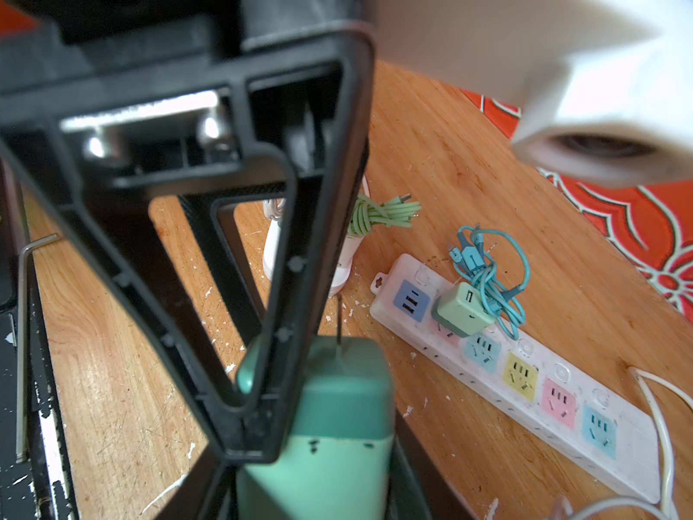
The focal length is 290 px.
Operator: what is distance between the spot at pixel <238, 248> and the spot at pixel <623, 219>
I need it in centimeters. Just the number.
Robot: 63.0
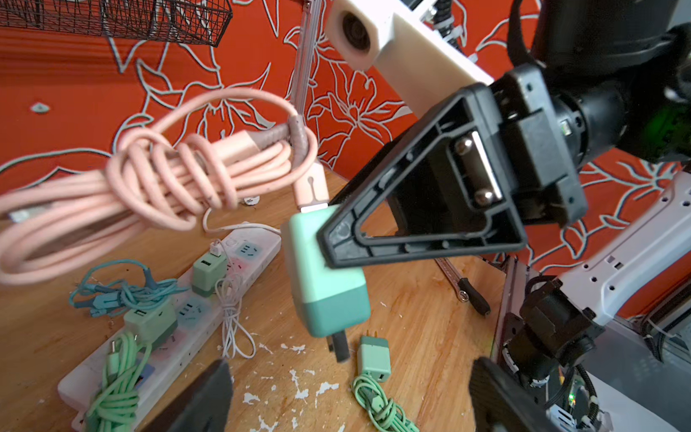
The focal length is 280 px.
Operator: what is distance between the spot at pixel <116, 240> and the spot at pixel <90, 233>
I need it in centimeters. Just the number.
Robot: 0.7
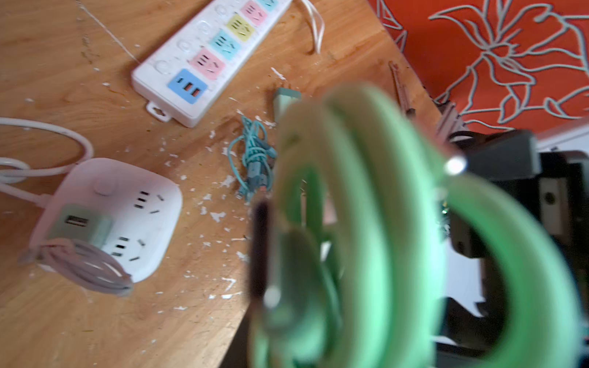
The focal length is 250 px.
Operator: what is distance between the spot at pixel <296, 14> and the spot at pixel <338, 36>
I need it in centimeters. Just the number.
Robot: 10.1
